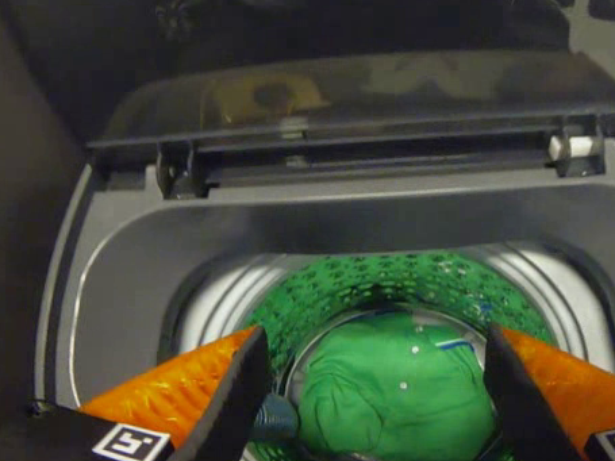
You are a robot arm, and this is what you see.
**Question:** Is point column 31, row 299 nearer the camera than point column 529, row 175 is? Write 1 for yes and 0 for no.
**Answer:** 0

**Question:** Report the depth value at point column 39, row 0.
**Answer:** 6.2 in.

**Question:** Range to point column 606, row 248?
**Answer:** 7.8 in.

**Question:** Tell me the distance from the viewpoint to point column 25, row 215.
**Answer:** 9.7 in.

